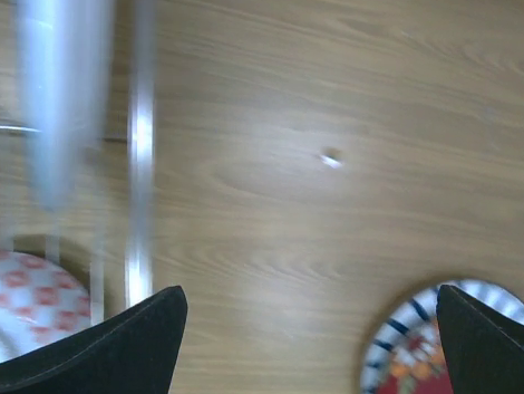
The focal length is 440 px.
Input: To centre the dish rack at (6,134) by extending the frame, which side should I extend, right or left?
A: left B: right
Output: A
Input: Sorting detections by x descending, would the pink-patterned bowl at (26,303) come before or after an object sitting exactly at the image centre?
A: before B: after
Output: B
